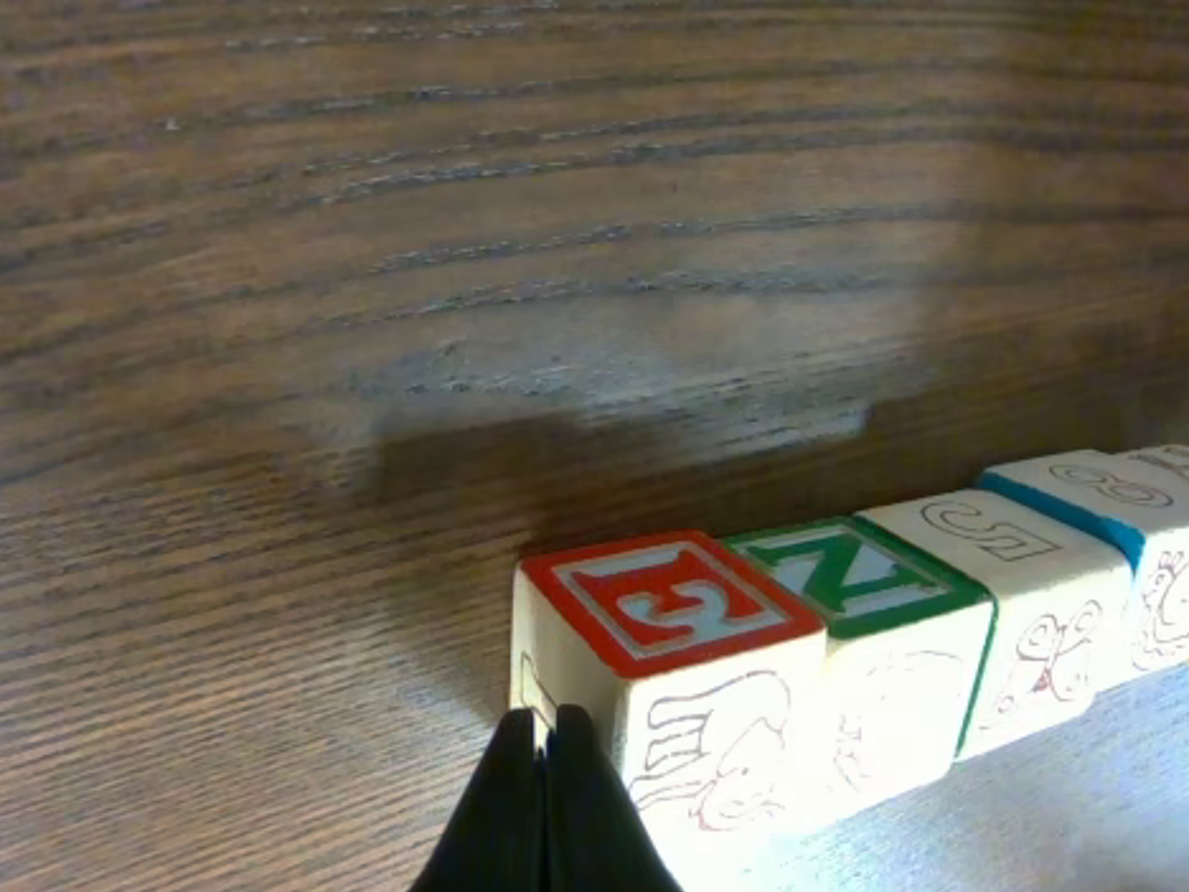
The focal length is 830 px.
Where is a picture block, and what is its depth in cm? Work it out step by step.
Location: (1055, 575)
Edge pixels: (974, 491), (1067, 719)
Span in the image = √((1067 - 974)² + (719 - 491)²) = 246 px
Real span ≈ 3.9 cm
Depth = focal length × real span / span in the image = 830 × 3.9 / 246 = 13.2 cm
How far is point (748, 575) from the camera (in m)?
0.109
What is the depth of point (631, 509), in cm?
11.8
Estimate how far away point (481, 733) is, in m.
0.120
